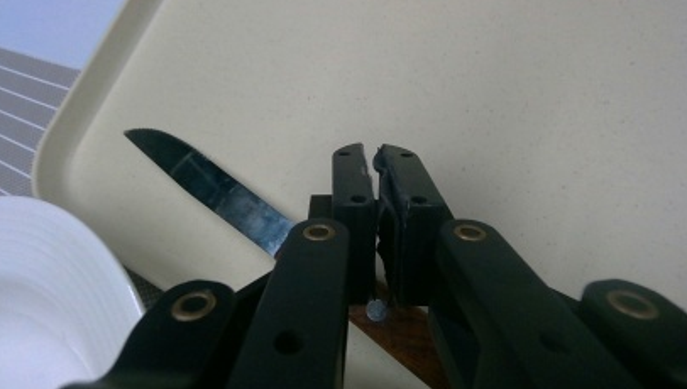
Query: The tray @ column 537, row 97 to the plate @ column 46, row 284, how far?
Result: ~172 mm
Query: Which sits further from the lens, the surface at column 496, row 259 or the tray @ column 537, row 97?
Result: the tray @ column 537, row 97
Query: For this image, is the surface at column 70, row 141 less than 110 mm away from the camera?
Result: no
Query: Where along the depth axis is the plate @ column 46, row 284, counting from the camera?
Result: ~123 mm
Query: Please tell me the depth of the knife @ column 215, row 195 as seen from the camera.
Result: ~141 mm
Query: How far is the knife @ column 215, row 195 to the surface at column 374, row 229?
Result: ~80 mm
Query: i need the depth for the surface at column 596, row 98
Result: ~109 mm
